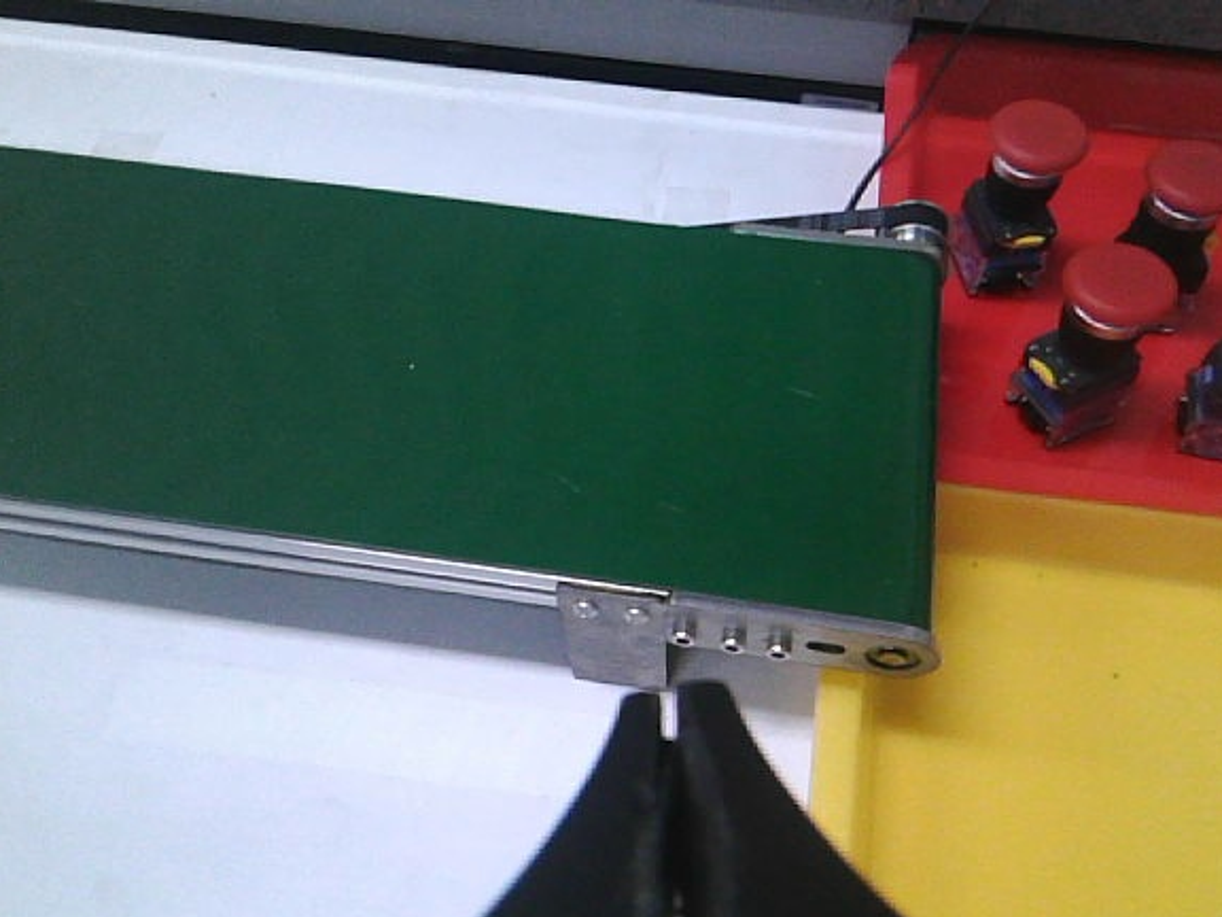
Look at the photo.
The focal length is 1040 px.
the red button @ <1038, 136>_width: 0.034 metres.
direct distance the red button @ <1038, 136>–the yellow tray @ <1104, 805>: 0.242 metres.
